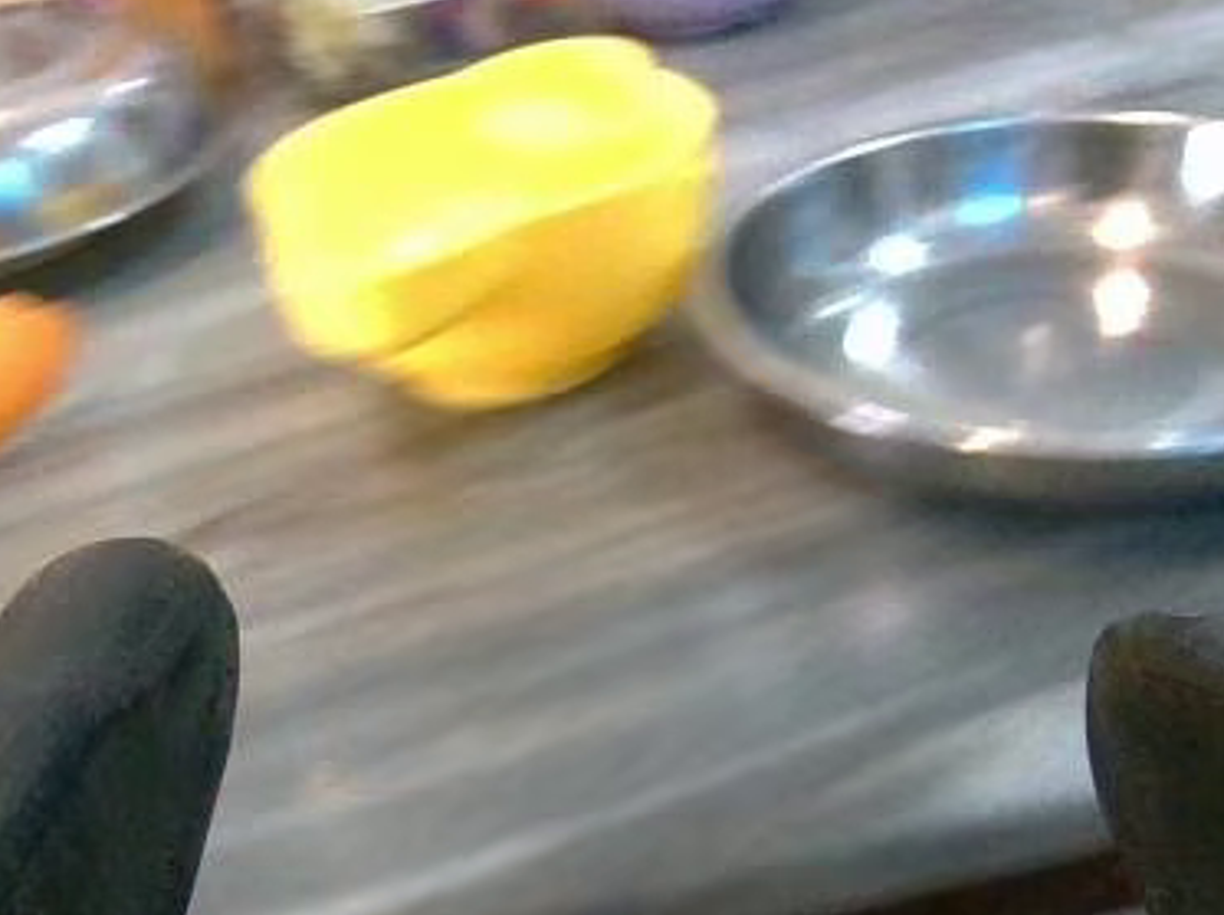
### gripper aperture needed for the yellow bowl located at column 477, row 231? I need it in inches. Format: JSON
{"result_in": 4.1}

